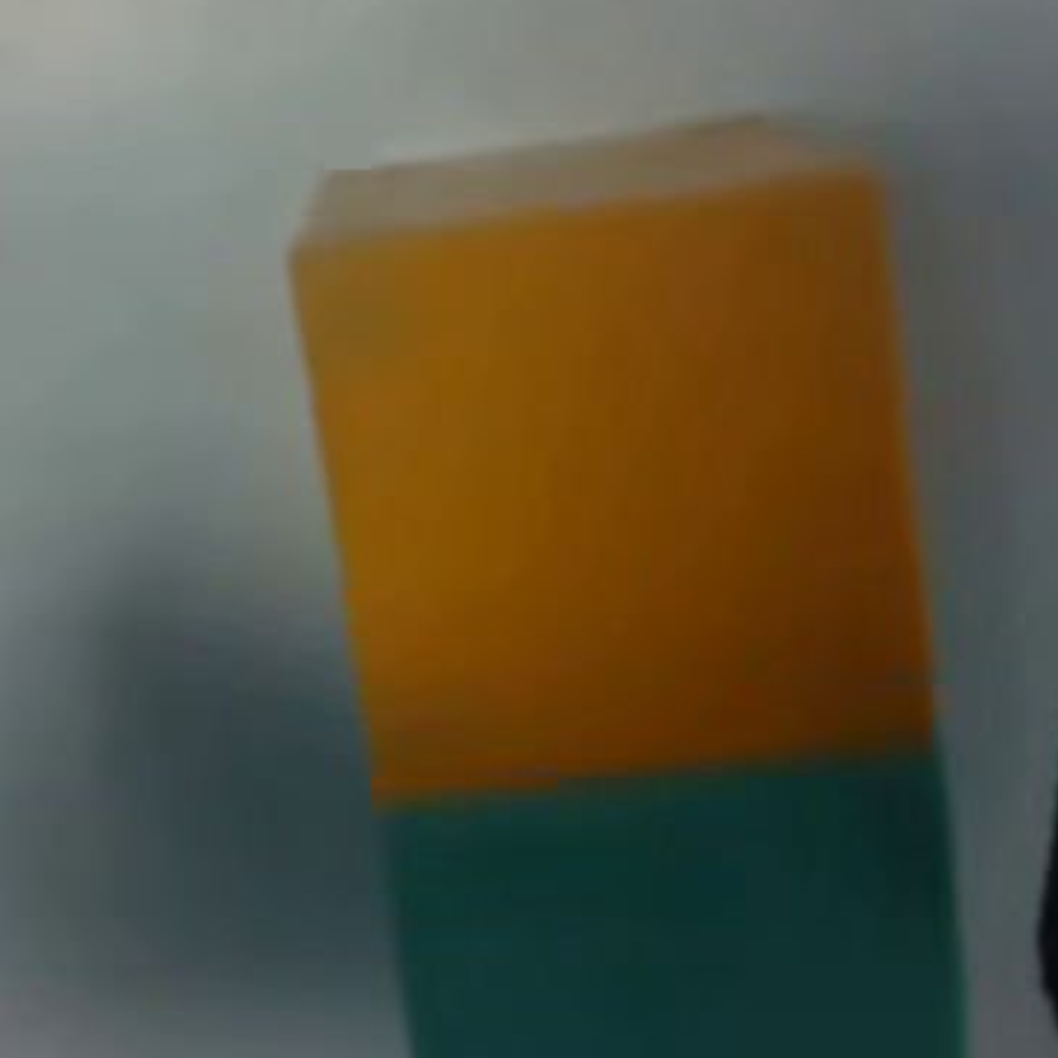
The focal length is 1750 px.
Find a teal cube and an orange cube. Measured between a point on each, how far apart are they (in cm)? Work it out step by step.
Teal cube: at (679, 927), depth ~ 11.4 cm
Orange cube: at (621, 474), depth ~ 11.0 cm
Offset across the image ~ 3.0 cm
Depth offset = 11.4 - 11.0 = 0.4 cm
Distance = sqrt(offset across the image**2 + depth offset**2) = sqrt(3.0**2 + 0.4**2) = 3.0 cm
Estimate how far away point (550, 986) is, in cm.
11.5
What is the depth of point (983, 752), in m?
0.163
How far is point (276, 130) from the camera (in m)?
0.154
